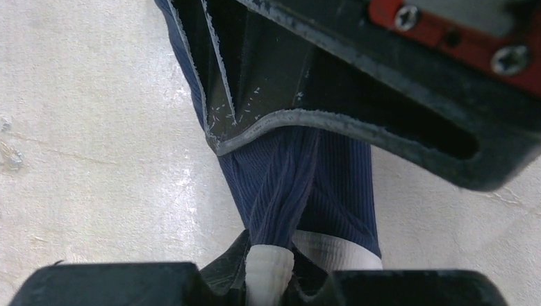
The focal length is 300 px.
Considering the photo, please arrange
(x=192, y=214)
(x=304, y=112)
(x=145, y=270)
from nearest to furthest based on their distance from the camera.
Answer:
(x=145, y=270), (x=304, y=112), (x=192, y=214)

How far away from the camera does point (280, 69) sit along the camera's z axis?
0.259 ft

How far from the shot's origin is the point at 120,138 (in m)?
0.167

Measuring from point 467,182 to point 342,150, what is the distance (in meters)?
0.107

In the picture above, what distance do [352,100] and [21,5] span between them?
213 mm

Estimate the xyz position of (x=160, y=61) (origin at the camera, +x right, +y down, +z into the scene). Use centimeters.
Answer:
(-6.1, -5.1, 16.7)

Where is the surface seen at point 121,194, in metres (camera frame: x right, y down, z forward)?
(-0.083, 0.023, 0.166)

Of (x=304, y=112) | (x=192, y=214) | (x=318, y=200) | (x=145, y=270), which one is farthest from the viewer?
(x=192, y=214)

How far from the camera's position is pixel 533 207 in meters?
0.150

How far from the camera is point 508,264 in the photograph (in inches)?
5.91

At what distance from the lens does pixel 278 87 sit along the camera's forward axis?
0.270 feet

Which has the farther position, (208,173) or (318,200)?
(208,173)

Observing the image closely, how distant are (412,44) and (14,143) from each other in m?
0.214

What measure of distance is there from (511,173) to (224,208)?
140 millimetres

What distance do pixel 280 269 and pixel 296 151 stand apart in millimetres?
38

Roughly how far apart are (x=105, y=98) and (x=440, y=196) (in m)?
0.188

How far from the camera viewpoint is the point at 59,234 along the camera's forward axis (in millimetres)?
169

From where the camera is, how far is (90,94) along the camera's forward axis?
16.9 centimetres

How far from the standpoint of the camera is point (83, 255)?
16.7cm

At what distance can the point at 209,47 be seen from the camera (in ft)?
0.355

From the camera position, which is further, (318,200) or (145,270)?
(318,200)

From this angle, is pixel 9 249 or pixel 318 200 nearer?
pixel 318 200

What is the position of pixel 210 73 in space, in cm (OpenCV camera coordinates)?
(-2.3, -3.1, 11.6)
